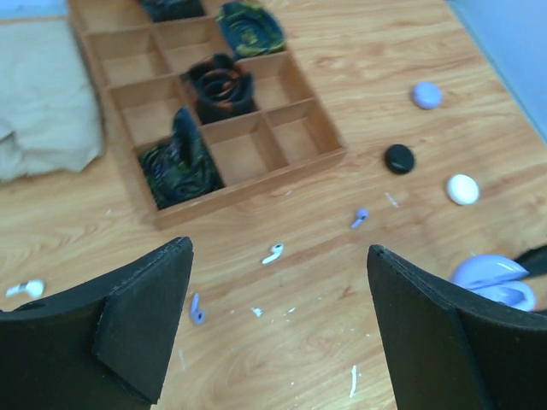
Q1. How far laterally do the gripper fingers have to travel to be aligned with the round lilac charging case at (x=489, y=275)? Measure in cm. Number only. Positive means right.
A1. 13.6

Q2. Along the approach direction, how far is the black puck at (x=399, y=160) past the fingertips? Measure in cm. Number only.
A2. 29.5

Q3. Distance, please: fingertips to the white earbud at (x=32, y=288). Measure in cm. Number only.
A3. 31.3

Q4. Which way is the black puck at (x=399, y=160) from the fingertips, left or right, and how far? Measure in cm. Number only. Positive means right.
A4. 17.3

